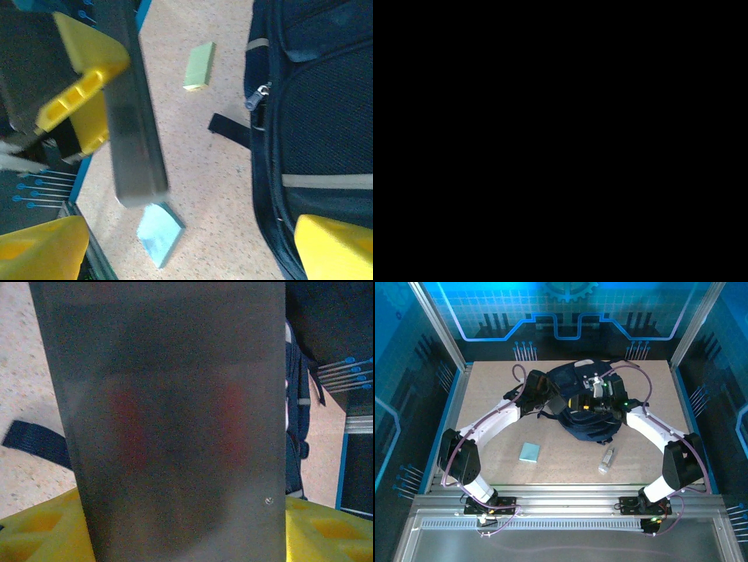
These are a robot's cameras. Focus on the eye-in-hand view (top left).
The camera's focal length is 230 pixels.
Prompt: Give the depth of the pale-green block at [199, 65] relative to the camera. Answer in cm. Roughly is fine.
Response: 39 cm

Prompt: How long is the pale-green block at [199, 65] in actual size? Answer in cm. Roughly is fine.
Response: 8 cm

